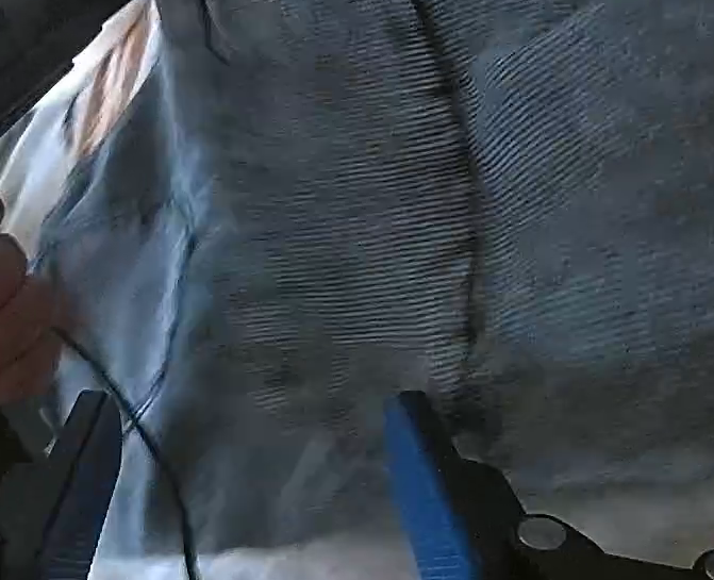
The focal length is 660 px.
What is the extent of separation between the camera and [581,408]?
0.134 meters

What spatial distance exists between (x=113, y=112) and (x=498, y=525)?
43.2cm

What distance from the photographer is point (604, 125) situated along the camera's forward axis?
127mm

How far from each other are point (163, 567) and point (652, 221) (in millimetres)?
268

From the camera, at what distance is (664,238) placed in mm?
119

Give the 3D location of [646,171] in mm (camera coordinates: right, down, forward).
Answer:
(59, -22, 121)

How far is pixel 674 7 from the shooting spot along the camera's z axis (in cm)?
11.4

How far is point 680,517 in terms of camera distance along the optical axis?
0.379 feet

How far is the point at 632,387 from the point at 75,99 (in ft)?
1.788

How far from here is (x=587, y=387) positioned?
0.435ft

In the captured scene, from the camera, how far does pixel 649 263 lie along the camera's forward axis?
0.396 ft

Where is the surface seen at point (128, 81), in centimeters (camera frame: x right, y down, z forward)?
(-15.7, -14.5, 41.8)

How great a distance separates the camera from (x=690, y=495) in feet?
0.378

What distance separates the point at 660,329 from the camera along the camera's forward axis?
0.386 feet

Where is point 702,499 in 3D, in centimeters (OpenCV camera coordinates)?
(7.0, 4.2, 11.2)
